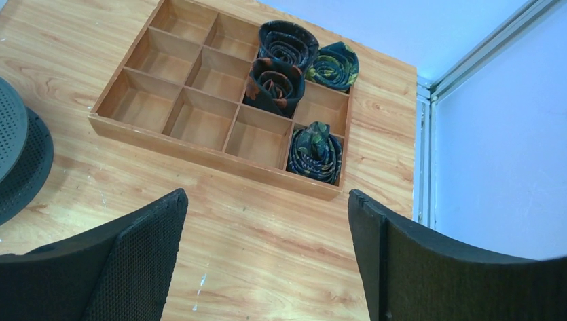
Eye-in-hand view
Prompt: Let me know the depth of the spot at pixel (447, 28).
Response: 55.5 centimetres

Prompt: Now find how far the spot at pixel (447, 28) is from the spot at pixel (344, 271).
Response: 48.8 centimetres

Prompt: Depth to the spot at pixel (344, 271), please.
Response: 41.4 centimetres

